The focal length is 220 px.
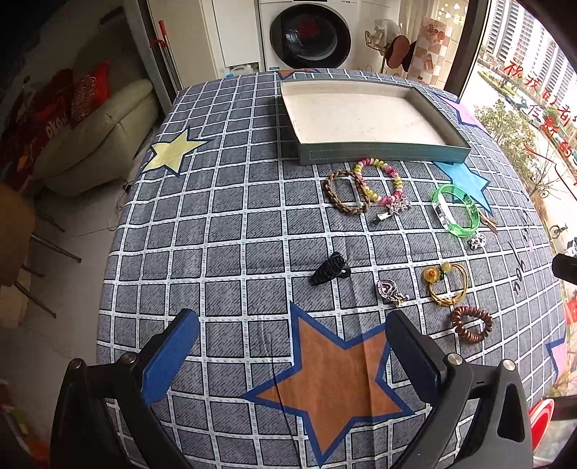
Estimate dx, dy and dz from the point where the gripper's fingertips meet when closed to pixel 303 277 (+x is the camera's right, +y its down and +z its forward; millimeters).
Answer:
(12, -6, 79)

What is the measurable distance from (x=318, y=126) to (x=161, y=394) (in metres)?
0.354

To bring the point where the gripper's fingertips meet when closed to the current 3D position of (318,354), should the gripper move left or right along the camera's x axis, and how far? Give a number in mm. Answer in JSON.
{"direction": "right", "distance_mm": 25}

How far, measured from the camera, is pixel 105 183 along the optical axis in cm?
104.1

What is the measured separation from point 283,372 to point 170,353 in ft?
0.401

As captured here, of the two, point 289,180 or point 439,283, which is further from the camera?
point 289,180

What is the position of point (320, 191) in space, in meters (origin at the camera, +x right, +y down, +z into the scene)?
(0.034, -0.064, 0.251)

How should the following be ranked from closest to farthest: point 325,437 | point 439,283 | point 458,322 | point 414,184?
point 325,437 < point 458,322 < point 439,283 < point 414,184

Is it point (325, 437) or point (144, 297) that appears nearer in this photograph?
point (325, 437)

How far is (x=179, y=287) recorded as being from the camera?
20.7 cm

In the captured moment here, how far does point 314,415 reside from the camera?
0.505 feet

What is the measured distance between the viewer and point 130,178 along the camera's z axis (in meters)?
1.039

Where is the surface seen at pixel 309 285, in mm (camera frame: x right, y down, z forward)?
(17, 36, 206)

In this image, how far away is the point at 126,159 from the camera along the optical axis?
840 mm

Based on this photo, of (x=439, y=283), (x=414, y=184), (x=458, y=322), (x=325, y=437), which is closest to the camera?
(x=325, y=437)

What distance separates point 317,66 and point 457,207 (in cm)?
128.8

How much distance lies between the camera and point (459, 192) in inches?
9.82

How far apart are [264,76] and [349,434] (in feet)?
2.061

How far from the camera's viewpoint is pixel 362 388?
16.2 cm

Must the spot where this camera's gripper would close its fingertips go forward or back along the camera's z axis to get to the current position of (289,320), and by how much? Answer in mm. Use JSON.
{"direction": "forward", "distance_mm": 62}

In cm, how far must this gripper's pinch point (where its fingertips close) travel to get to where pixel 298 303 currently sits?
7.1

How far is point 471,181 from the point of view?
0.852 ft

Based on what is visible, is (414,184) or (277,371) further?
(414,184)

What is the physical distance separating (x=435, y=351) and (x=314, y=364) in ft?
0.420

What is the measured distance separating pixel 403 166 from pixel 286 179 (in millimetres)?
166

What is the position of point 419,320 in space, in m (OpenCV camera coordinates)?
(0.127, 0.072, 0.184)

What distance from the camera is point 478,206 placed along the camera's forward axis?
0.238 m
